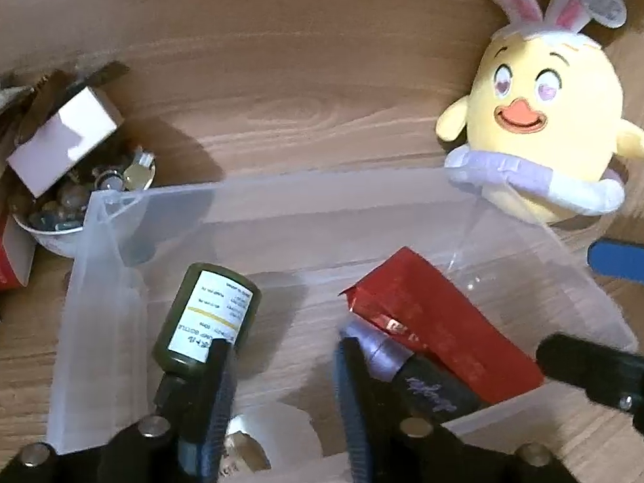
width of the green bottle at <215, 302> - 38 mm
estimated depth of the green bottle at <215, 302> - 185 mm
